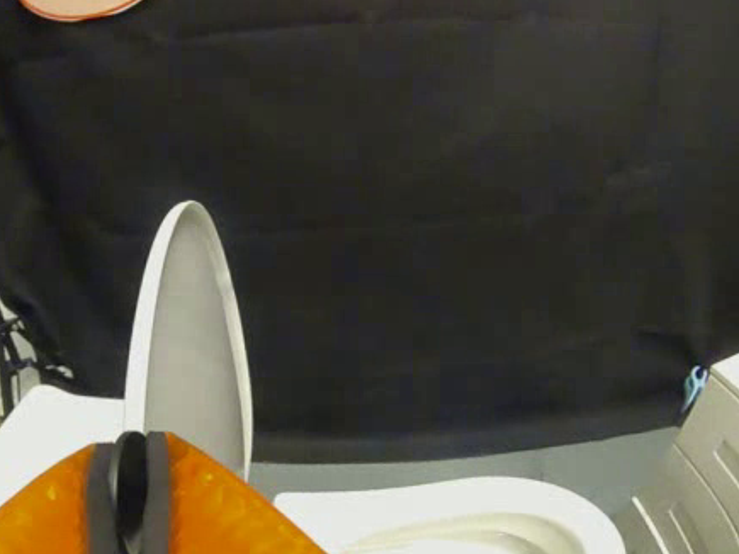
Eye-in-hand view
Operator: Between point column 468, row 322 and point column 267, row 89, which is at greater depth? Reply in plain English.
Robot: It's point column 468, row 322.
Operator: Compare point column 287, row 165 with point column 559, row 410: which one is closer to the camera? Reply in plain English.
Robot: Pretty sure it's point column 287, row 165.
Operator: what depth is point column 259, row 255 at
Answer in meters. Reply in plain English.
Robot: It's about 1.15 metres away.
